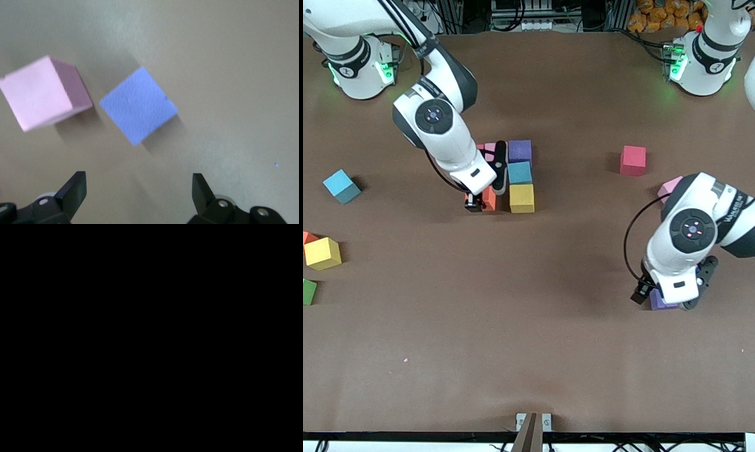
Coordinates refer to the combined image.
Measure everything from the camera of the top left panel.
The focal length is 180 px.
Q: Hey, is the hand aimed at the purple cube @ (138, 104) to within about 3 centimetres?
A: No.
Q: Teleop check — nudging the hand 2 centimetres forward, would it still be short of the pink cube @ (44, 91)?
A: Yes.
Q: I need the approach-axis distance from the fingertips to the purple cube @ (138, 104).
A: Approx. 2.7 centimetres.
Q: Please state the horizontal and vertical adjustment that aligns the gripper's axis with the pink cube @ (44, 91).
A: 10.1 centimetres to the left, 8.4 centimetres up.
